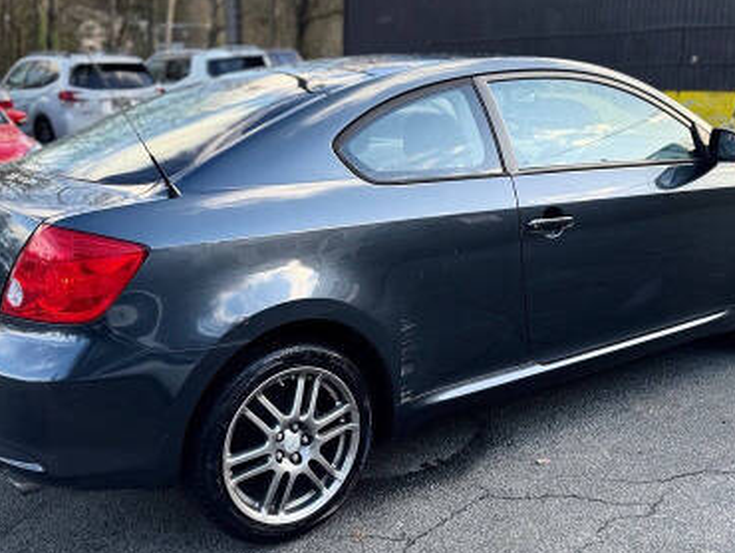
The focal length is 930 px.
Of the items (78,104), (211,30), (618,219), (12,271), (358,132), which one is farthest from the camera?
(211,30)

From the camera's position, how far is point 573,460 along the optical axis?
12.2 ft

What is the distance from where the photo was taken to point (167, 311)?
108 inches

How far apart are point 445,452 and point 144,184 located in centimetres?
167

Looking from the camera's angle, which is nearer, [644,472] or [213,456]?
[213,456]

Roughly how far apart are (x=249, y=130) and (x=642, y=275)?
1886 millimetres

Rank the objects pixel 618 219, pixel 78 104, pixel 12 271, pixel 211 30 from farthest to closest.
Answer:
pixel 211 30 → pixel 78 104 → pixel 618 219 → pixel 12 271

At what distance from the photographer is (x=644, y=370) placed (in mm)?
4675

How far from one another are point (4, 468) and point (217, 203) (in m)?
1.03

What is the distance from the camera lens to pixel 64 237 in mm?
2717

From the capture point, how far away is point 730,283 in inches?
177

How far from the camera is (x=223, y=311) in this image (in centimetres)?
282

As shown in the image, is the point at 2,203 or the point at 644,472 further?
the point at 644,472

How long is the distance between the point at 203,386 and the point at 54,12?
3029 centimetres

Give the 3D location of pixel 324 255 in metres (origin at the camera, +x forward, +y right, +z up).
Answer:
(3.03, -0.14, 0.07)

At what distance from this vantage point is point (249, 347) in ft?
9.62

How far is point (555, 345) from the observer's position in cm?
379

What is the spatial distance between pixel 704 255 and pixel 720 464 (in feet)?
3.56

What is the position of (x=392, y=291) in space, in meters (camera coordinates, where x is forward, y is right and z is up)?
(3.21, 0.09, -0.05)

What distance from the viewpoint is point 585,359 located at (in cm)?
392

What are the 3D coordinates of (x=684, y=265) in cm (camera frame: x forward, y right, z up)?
(425, 145, 5)

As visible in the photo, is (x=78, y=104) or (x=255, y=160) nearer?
(x=255, y=160)

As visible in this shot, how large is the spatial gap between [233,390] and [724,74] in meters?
13.2
